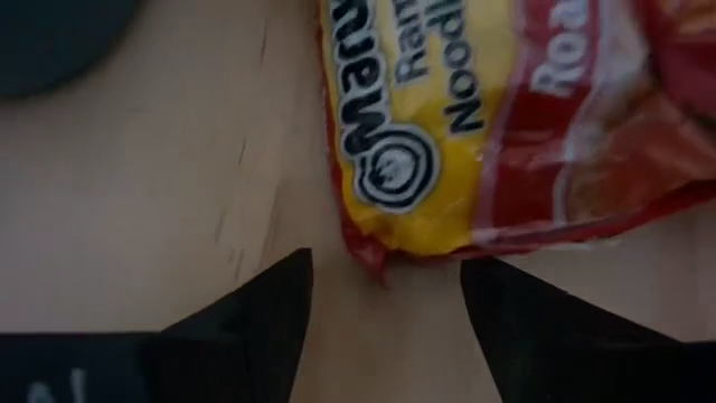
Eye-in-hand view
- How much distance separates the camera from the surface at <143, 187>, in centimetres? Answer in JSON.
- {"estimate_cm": 11.8}
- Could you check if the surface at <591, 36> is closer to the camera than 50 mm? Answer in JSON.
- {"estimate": false}
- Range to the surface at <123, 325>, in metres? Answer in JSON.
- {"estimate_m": 0.108}
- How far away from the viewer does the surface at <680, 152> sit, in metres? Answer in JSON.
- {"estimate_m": 0.077}
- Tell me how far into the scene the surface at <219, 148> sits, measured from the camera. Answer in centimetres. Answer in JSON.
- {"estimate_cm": 12.2}
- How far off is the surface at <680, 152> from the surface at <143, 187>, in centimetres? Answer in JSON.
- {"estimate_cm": 14.6}
